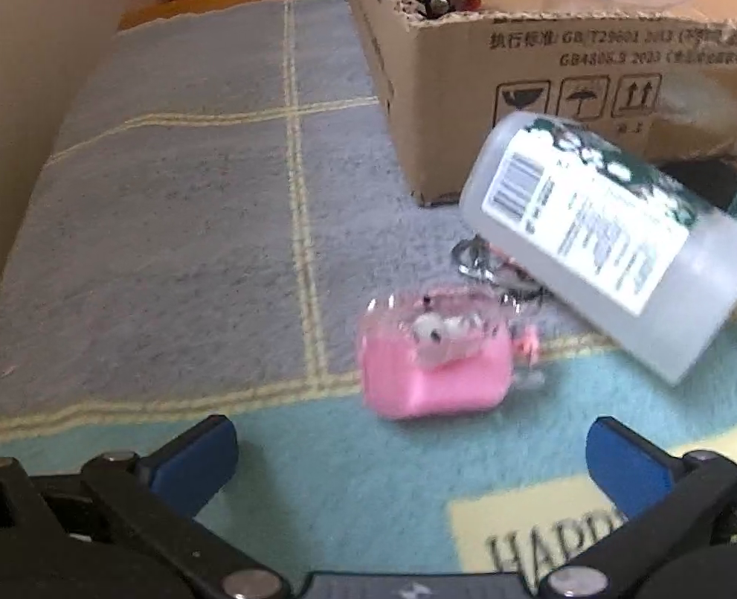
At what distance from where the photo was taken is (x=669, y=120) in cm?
19.1

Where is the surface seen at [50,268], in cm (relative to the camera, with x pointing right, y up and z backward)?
(-12.8, 1.2, -19.6)

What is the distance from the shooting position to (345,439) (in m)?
0.15

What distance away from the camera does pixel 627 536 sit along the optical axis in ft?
0.22

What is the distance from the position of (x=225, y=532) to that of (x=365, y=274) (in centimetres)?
9.7

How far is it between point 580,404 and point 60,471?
0.529 ft

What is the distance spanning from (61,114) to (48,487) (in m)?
0.40

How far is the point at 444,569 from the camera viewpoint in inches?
5.16

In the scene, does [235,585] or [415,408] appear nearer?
[235,585]

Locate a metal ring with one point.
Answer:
[481, 260]

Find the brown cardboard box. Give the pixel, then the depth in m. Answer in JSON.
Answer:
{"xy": [645, 88], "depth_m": 0.177}

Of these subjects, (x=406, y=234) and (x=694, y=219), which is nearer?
(x=694, y=219)

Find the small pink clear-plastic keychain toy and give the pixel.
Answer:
[440,360]

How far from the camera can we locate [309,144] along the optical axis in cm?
23.7

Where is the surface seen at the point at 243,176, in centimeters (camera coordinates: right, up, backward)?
(-5.3, 5.1, -22.5)

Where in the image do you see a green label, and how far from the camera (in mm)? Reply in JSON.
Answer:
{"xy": [607, 245], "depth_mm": 132}

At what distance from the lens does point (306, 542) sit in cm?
13.7

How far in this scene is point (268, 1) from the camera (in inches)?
13.48

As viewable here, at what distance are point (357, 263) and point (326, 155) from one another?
6.4 cm

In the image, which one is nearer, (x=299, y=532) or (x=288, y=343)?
(x=299, y=532)

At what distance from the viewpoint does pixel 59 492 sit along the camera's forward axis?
0.264ft
